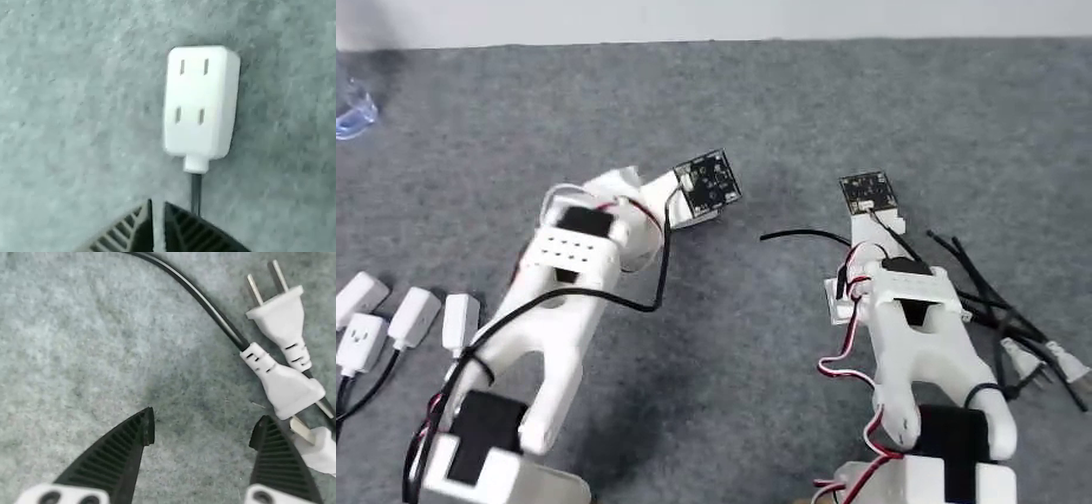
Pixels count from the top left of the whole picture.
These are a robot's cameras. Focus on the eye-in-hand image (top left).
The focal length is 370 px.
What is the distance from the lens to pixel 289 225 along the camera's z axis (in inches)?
6.83

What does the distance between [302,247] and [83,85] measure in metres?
0.157

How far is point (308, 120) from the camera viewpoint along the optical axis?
0.169 m

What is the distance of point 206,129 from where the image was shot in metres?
0.178

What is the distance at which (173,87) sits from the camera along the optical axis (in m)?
0.185

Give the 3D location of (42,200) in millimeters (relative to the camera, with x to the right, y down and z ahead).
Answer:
(-85, 51, 255)

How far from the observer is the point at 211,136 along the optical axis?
0.583 ft

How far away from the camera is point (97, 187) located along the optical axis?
231 mm

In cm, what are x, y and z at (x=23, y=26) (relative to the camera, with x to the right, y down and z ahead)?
(-9.8, -6.8, 26.2)

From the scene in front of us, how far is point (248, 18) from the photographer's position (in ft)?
0.595

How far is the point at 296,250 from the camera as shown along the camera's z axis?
0.564 ft

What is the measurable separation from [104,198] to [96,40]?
0.317 feet

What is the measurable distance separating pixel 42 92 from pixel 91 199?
0.081m

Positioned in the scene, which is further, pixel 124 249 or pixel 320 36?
pixel 320 36

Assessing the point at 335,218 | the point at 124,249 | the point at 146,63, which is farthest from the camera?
the point at 146,63

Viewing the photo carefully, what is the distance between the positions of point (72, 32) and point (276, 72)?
0.434 feet

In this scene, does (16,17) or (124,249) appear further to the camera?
(16,17)
